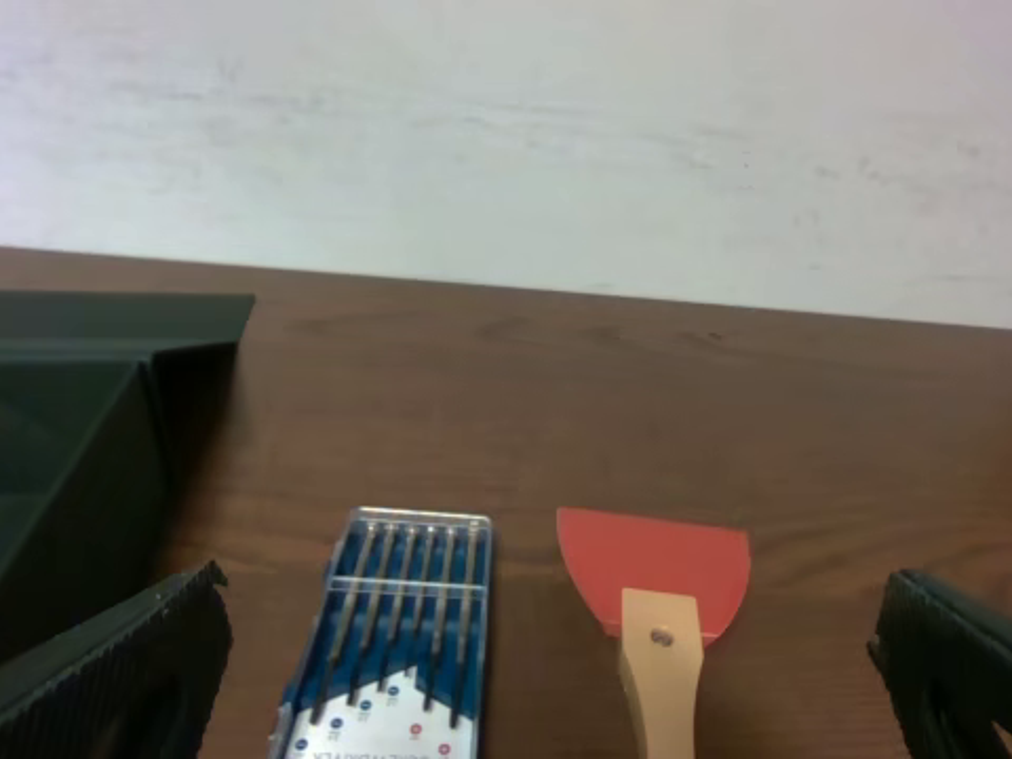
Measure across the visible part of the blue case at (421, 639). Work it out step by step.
Actual size ≈ 7.2 cm
Endpoints: (313, 632), (486, 644)
Size in pixels = √((486 − 313)² + (644 − 632)²) = 173 px
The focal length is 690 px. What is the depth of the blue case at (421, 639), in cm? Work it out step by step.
Depth = focal length × actual size / size in pixels = 690 × 7.2 / 173 = 28.7 cm
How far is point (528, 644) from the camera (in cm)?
29.3
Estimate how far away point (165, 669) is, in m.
0.082
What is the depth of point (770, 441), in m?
0.449
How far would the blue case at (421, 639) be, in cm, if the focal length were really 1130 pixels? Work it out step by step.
Depth = focal length × actual size / size in pixels = 1130 × 7.2 / 173 = 47.0 cm
